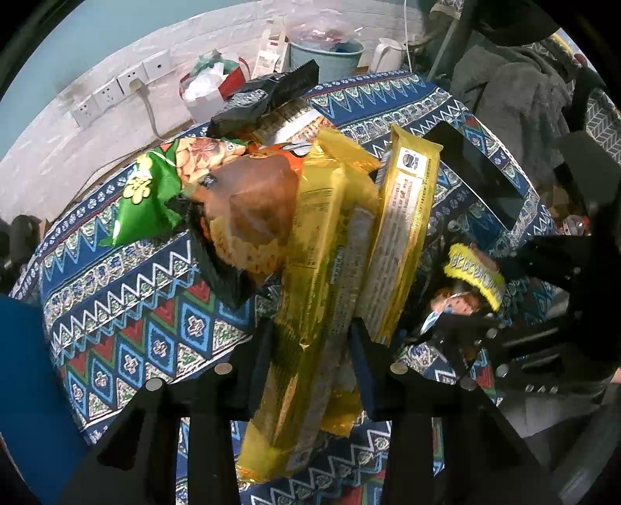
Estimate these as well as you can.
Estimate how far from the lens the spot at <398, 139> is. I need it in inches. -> 5.3
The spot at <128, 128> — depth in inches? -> 20.1
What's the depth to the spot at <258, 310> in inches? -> 7.0
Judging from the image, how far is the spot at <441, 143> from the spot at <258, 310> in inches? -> 11.1
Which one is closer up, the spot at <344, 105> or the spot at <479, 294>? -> spot at <479, 294>
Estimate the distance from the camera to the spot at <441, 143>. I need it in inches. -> 9.4
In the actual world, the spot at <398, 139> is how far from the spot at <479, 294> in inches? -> 4.6
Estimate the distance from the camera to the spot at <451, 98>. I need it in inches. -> 9.6
